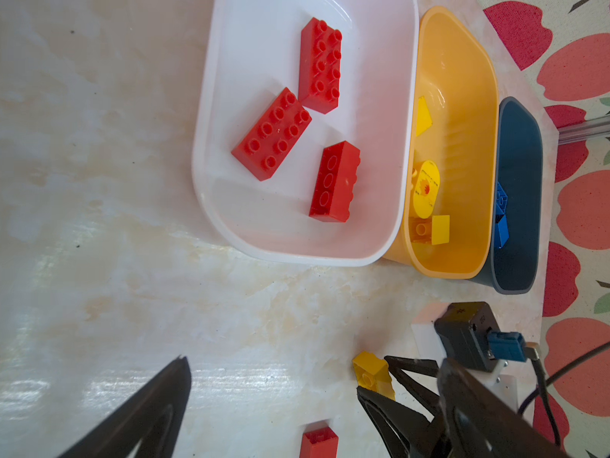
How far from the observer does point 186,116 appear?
0.608ft

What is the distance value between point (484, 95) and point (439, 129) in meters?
0.059

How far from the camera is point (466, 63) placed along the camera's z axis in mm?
294

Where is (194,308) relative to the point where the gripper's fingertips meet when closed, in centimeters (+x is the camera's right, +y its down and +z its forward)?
(-8.3, 0.5, 9.6)

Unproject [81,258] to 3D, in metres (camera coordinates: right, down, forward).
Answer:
(-0.133, 0.017, 0.158)

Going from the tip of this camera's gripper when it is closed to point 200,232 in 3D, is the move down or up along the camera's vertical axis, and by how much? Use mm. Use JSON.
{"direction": "up", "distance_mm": 47}

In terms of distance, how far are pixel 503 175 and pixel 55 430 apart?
59.0 cm

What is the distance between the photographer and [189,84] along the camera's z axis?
186 millimetres

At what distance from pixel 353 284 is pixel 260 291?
0.105 metres

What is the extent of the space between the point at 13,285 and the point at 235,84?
0.584 ft

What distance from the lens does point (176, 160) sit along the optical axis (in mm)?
182

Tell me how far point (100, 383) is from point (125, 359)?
16 millimetres

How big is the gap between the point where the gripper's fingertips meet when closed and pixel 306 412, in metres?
0.187

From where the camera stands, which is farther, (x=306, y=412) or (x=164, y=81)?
(x=306, y=412)

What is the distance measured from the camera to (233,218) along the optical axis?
201 mm

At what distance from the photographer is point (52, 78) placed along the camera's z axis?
14.9cm

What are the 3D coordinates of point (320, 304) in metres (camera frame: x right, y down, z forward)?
(0.016, 0.069, 0.251)

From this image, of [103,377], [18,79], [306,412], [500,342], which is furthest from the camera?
[306,412]

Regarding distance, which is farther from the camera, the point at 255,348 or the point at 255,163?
the point at 255,348

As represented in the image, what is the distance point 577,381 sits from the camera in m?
0.565

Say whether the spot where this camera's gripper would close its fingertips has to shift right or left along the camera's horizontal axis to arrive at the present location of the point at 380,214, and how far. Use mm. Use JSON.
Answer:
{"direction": "right", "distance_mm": 64}

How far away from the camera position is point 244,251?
142mm

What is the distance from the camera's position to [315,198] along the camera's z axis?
0.779 feet

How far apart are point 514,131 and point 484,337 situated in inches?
13.54

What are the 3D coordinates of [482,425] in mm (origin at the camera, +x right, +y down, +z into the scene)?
(49, 51, 70)

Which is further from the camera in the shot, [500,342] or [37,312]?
[500,342]

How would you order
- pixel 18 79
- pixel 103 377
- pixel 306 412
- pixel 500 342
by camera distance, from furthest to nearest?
pixel 306 412
pixel 500 342
pixel 103 377
pixel 18 79
